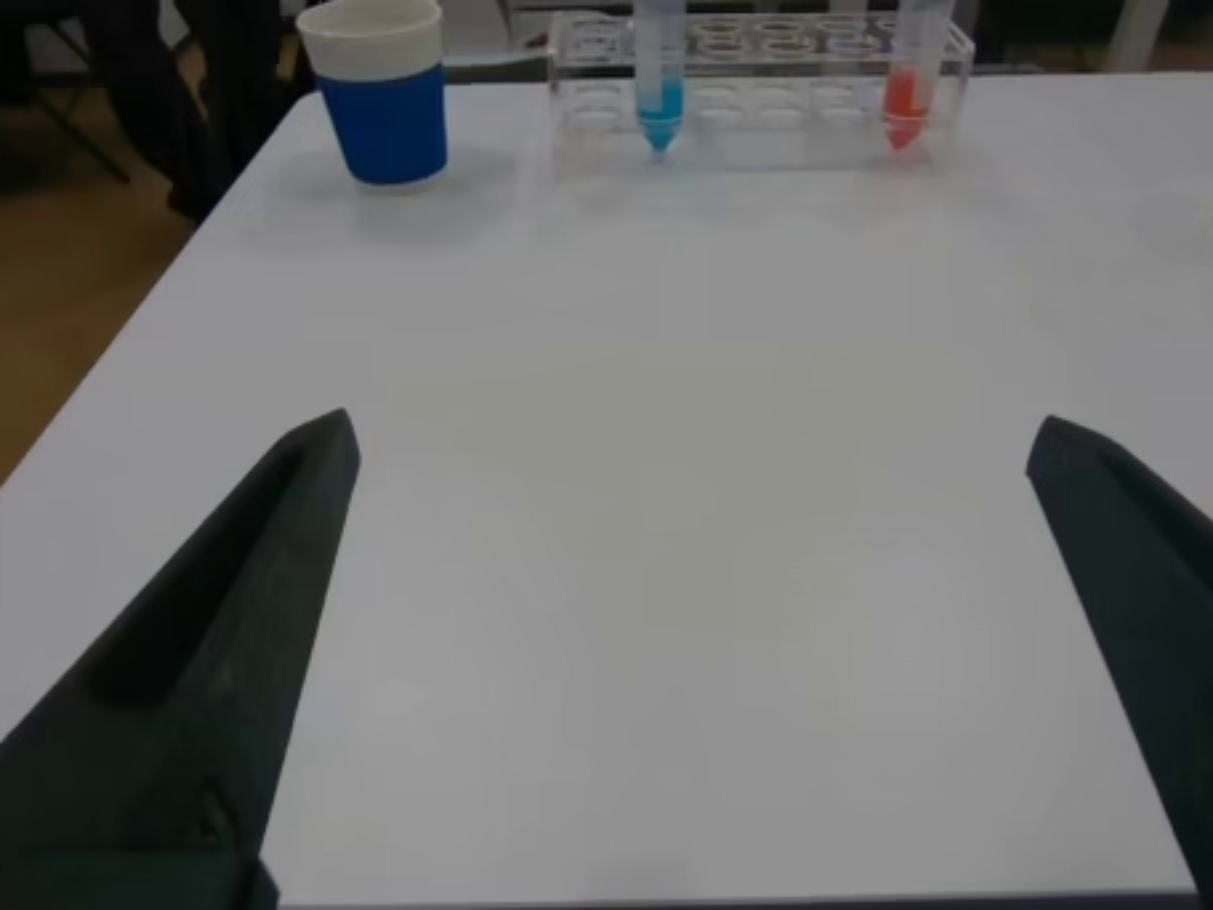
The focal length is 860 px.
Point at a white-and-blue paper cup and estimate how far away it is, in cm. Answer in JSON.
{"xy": [371, 38], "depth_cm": 43.7}
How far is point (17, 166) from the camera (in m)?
2.304
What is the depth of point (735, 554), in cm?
29.8
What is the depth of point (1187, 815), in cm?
9.2
